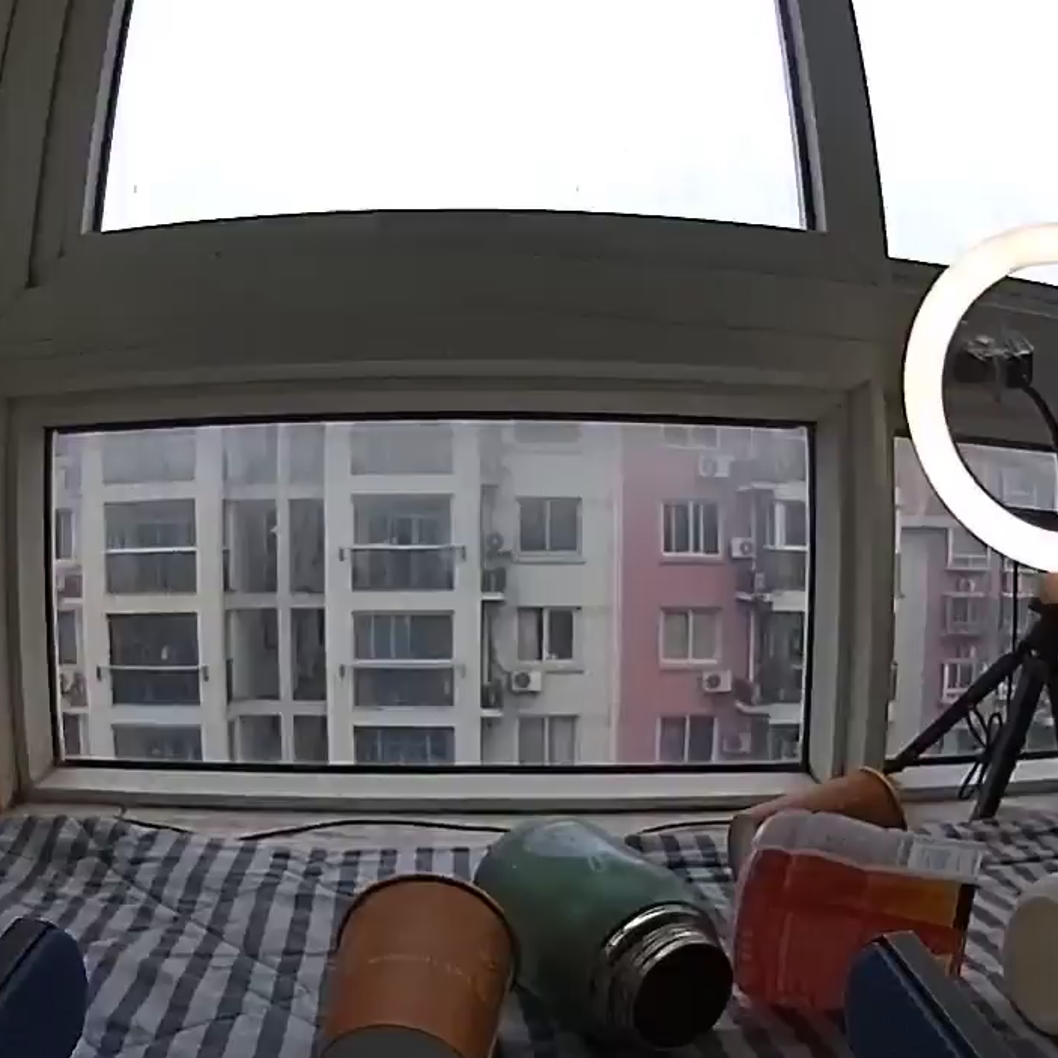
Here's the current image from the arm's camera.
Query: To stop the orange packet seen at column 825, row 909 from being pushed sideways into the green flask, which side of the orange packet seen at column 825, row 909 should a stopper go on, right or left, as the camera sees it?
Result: left
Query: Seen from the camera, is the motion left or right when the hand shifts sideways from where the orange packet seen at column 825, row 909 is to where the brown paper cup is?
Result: left
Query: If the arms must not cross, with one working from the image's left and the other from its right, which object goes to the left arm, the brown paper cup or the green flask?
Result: the brown paper cup
